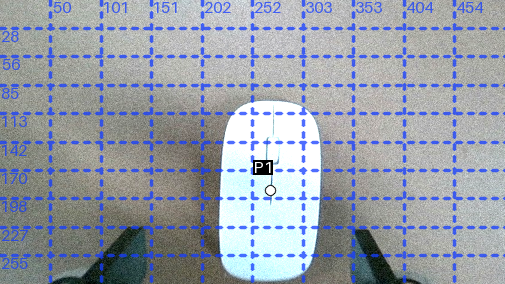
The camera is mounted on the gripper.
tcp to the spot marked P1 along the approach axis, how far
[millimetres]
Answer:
Still 41 mm.
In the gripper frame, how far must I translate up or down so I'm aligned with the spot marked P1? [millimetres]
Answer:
Just 9 mm up.
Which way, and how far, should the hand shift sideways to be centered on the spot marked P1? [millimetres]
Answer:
I'd say 10 mm to the right.
